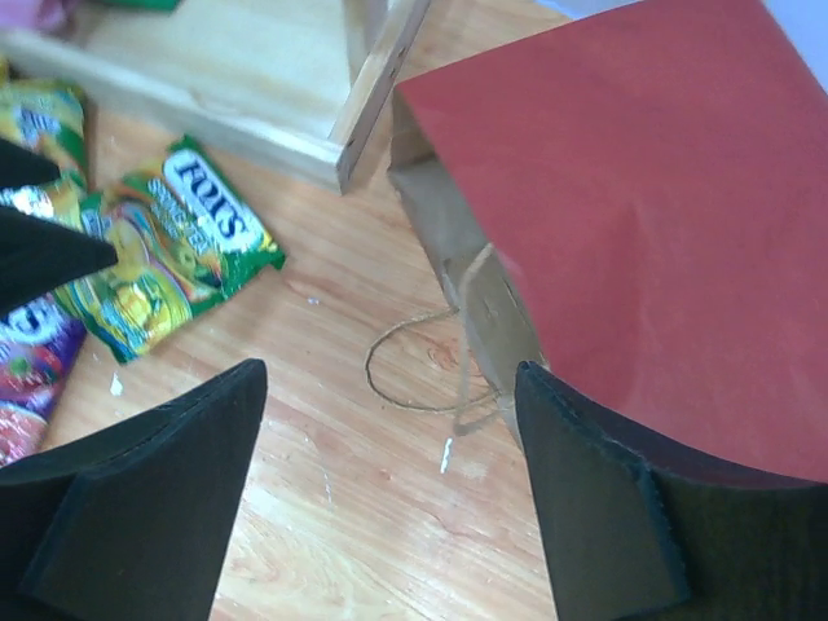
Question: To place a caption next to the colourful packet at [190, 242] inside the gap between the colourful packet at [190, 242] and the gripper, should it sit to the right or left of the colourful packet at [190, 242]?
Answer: right

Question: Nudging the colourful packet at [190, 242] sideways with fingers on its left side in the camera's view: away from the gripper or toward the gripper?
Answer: toward the gripper

